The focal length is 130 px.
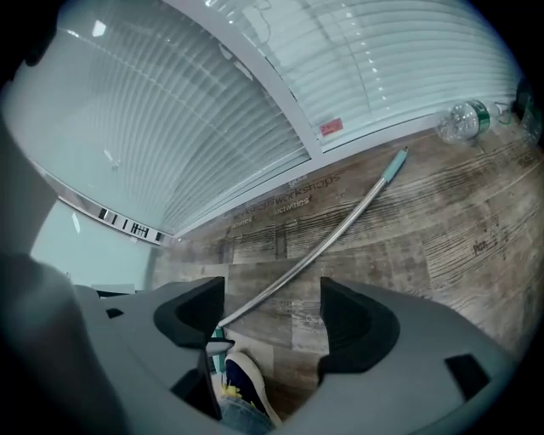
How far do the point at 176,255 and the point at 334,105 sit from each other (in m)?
1.188

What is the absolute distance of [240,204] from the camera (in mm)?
517

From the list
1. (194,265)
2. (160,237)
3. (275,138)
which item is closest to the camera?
(275,138)

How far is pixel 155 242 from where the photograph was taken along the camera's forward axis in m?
1.432

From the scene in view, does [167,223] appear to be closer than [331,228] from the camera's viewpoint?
No

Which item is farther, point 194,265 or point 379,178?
point 194,265

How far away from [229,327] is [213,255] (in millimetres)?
282

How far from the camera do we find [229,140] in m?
0.314

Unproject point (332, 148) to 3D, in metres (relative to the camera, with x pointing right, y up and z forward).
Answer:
(0.159, 0.172, 0.293)

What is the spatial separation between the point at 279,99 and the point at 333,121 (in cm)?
12.9

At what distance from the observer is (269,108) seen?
0.239 m

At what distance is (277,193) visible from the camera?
41.6 centimetres

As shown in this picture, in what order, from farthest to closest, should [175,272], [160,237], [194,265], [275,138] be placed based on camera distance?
[160,237], [175,272], [194,265], [275,138]

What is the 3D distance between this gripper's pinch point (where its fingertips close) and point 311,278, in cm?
18.8

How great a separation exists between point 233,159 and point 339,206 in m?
0.330

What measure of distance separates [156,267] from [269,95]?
1960 mm

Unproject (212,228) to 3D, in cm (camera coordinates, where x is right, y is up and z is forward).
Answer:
(-28.4, -6.9, 58.9)

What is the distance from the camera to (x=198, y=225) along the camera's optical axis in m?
0.706

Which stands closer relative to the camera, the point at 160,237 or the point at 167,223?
the point at 167,223

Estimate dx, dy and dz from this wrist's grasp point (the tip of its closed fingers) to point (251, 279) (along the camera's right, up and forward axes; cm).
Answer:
(-5.1, -13.1, 23.6)

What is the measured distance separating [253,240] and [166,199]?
49.9 centimetres

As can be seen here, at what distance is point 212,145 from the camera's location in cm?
32.2

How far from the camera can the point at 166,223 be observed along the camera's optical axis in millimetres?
755

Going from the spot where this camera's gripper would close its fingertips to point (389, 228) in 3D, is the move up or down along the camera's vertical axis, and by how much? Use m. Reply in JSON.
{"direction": "up", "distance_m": 0.026}

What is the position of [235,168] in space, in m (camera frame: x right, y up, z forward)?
(-0.122, 0.155, 0.409)

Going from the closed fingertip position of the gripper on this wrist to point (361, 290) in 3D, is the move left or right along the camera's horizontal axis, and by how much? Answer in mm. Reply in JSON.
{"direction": "right", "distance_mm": 51}

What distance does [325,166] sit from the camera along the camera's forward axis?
34.0 centimetres
